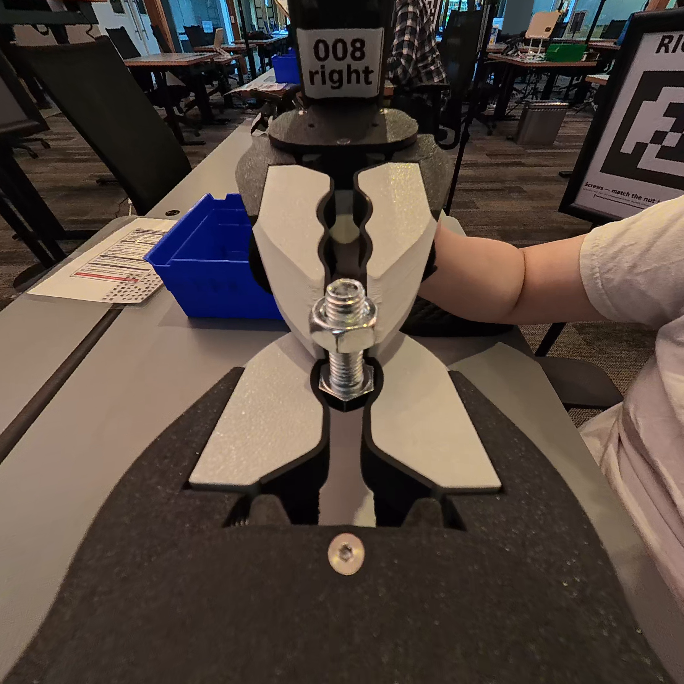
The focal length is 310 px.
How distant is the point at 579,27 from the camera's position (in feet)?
13.766

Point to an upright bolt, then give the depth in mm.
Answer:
(343, 362), 86 mm

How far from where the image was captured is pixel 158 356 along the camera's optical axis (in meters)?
0.401

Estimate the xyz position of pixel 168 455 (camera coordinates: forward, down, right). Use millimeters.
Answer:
(70, 25, -38)

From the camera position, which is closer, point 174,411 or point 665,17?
point 174,411

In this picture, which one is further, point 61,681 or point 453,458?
point 453,458

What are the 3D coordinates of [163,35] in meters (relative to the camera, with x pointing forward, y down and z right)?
(4.419, -4.396, -2.556)

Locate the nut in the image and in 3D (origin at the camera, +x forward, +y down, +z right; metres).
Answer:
(342,333), at (0.073, -0.002, 0.000)

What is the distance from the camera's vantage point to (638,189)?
0.545m

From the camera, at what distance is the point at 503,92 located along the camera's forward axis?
3.919m

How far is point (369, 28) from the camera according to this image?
13.2 centimetres

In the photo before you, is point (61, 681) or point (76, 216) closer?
point (61, 681)

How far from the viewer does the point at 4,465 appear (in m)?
0.306

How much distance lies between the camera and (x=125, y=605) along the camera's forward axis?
0.045 m

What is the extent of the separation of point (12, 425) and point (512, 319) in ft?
1.881

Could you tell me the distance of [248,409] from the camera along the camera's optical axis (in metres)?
0.081

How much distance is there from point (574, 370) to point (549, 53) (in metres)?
4.514

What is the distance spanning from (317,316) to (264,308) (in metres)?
0.367

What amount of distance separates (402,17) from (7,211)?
2163mm
